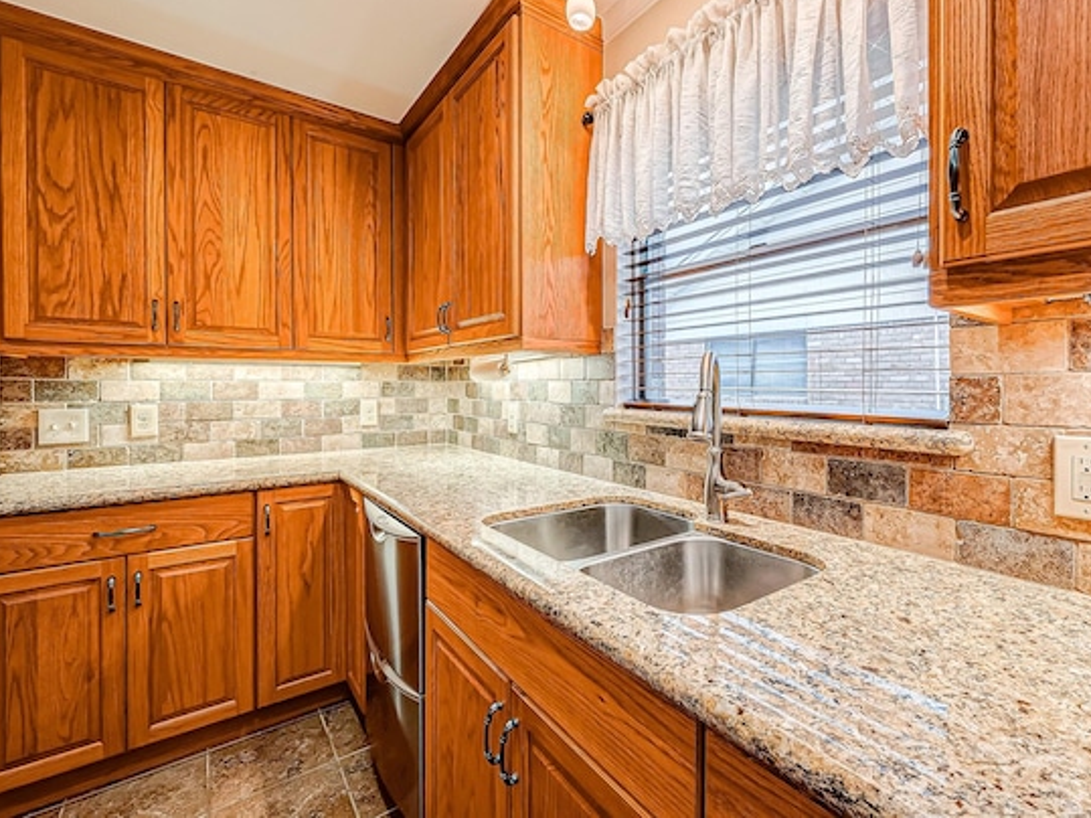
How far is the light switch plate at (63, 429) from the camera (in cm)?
194.7
